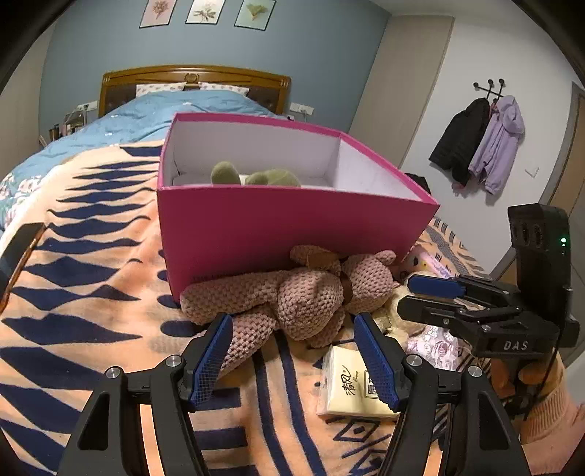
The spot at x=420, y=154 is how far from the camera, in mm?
1467 millimetres
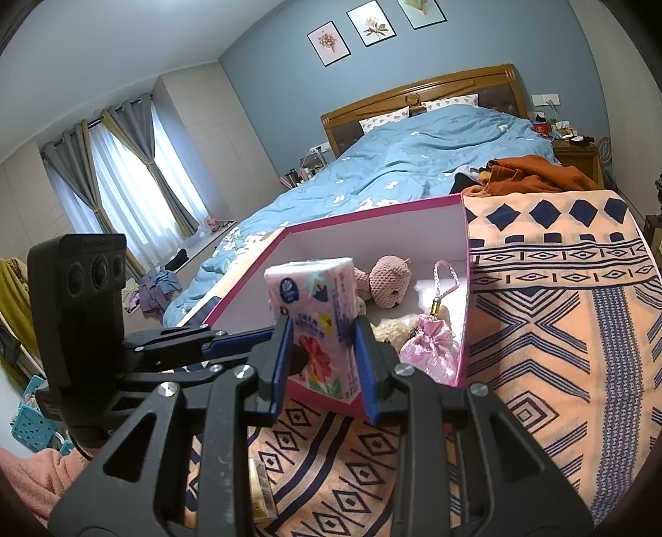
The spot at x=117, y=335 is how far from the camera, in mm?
127 millimetres
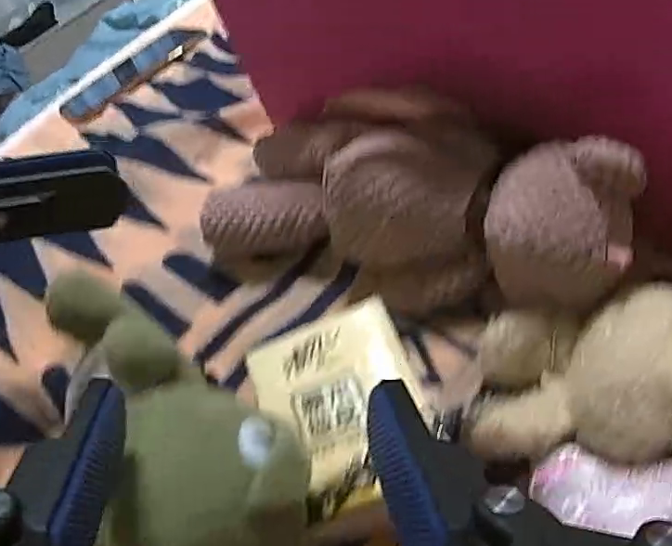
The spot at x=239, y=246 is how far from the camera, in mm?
254 millimetres
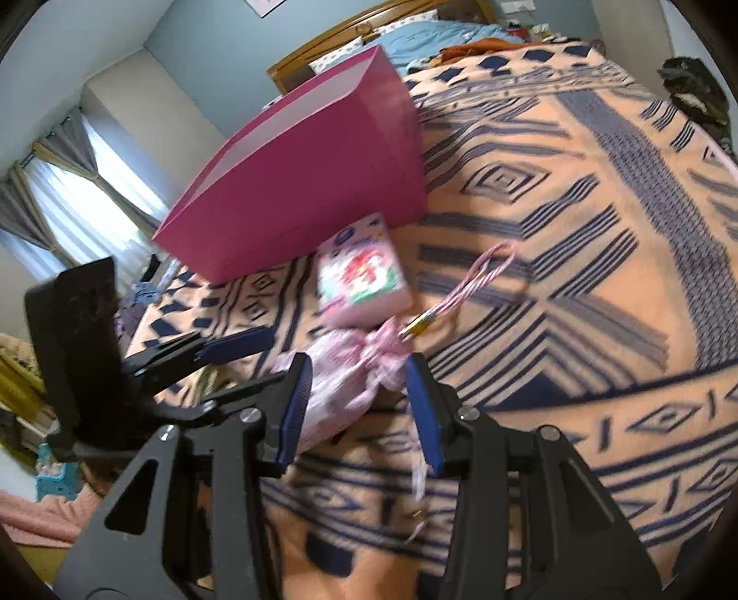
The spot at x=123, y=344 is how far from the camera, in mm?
1563 millimetres
